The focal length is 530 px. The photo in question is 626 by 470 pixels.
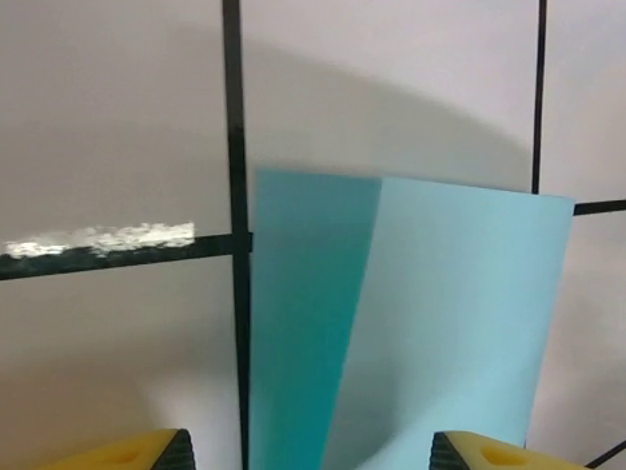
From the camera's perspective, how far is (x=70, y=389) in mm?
86

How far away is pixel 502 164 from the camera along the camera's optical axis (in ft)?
0.489

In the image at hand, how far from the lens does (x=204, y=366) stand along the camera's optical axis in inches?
3.94

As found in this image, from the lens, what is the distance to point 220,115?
9.8 cm

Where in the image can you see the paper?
(439,326)

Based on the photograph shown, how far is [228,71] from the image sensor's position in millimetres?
99

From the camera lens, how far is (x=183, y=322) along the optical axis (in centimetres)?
9.7

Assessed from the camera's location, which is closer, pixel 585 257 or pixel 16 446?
pixel 16 446

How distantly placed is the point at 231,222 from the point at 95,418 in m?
0.042

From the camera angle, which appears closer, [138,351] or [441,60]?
[138,351]

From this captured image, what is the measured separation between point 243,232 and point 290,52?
0.037 m

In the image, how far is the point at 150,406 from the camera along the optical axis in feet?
0.309

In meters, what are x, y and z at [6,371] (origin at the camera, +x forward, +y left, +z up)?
(0.080, 0.048, -0.021)

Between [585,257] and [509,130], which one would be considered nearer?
[509,130]

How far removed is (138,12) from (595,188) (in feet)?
0.515

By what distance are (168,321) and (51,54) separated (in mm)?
48

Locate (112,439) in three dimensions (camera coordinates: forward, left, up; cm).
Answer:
(9.0, 3.5, -3.6)

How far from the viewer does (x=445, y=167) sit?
13.5cm
